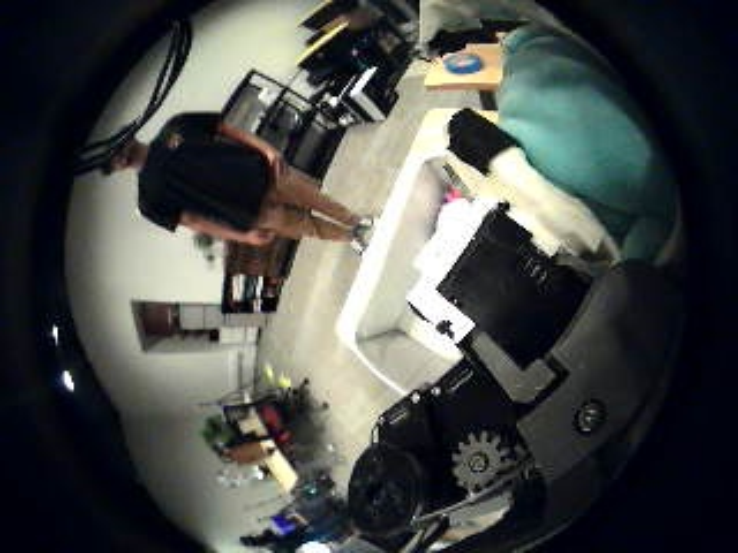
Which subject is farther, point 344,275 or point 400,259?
point 344,275

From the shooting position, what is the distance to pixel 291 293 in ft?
6.998

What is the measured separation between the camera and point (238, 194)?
0.616 meters

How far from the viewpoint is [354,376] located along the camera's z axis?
1.403 m

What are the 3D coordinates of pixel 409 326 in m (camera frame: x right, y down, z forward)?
(0.096, 0.123, 0.376)

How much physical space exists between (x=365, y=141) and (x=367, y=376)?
7.644ft

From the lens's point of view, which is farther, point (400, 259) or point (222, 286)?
point (222, 286)

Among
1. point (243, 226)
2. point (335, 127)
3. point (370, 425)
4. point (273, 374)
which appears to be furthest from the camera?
point (273, 374)

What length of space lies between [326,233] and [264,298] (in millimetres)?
1789

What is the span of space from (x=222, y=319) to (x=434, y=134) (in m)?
2.899

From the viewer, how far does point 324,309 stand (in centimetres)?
170.9

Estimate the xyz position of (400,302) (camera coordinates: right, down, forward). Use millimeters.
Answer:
(69, 65, 352)

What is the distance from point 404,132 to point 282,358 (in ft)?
10.267

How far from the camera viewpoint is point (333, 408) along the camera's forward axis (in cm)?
152.3

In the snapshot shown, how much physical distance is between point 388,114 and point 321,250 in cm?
167.1

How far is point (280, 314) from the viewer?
7.533 ft

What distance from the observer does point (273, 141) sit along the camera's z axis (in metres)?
1.568

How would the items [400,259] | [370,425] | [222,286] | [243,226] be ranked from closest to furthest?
1. [400,259]
2. [243,226]
3. [370,425]
4. [222,286]

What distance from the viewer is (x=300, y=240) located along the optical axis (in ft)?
6.968

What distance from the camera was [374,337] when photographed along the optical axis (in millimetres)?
324

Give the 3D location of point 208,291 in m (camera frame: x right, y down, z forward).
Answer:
(-1.933, 0.242, 1.635)

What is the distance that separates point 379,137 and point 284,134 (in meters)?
1.161

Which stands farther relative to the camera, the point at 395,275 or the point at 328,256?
the point at 328,256
